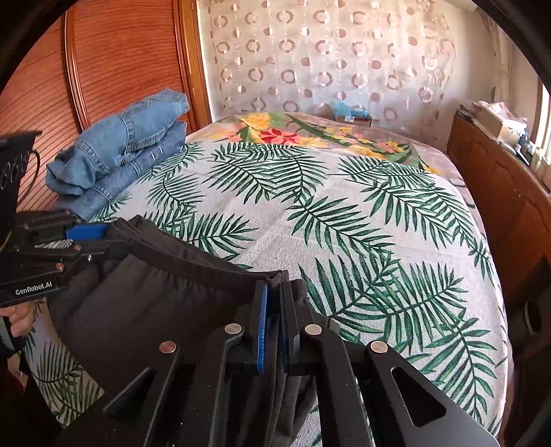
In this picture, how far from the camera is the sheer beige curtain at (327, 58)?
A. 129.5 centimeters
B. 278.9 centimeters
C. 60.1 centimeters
A

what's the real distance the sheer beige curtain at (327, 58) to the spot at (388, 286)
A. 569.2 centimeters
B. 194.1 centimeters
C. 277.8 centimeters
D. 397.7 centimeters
B

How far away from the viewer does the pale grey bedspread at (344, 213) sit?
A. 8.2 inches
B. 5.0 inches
A

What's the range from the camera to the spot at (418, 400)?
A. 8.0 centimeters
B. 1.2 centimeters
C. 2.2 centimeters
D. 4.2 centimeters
D

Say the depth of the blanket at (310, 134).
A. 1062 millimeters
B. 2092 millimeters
A

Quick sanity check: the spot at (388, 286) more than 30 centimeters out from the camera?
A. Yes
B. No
B

